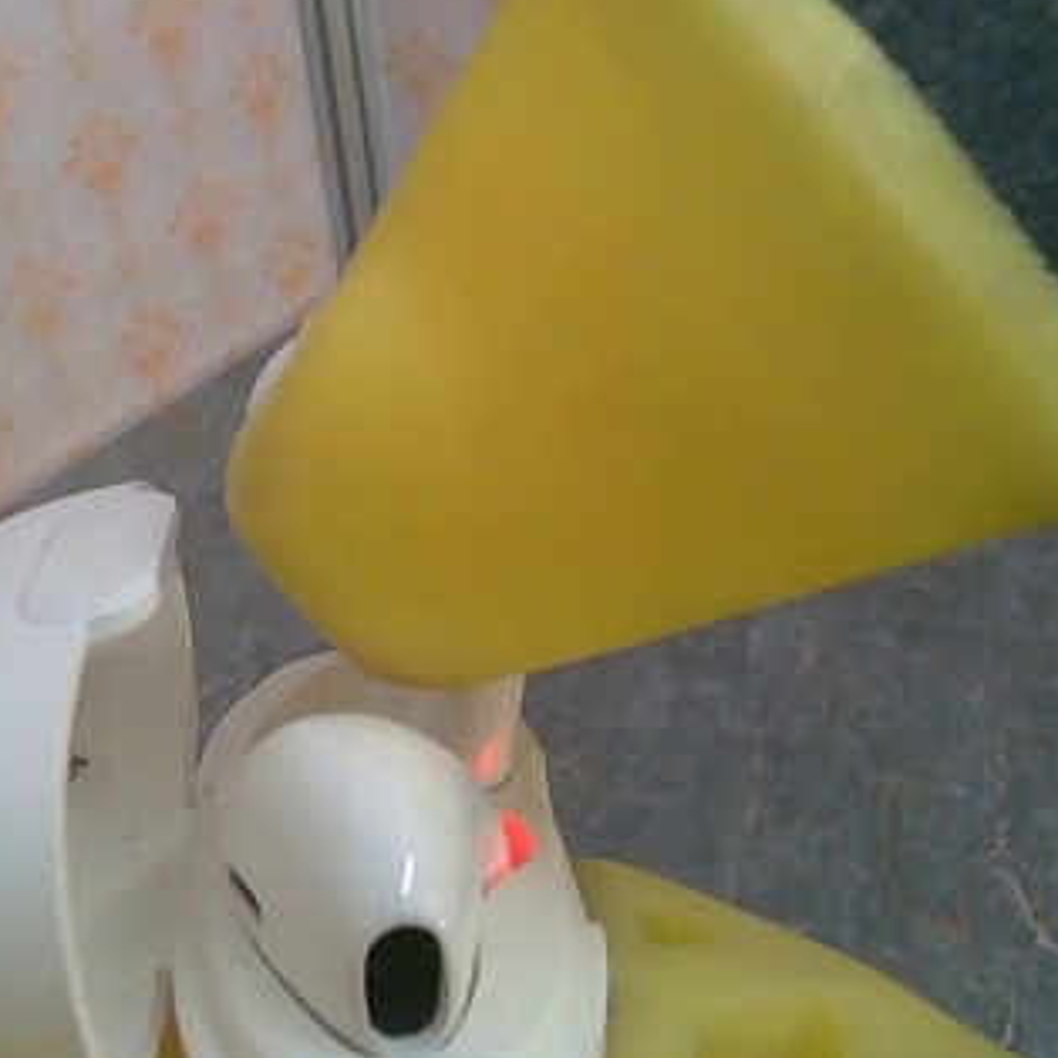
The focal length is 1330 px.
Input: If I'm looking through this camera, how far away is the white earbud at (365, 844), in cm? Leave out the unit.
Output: 6
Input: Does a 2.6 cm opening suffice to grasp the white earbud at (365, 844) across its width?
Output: Yes.
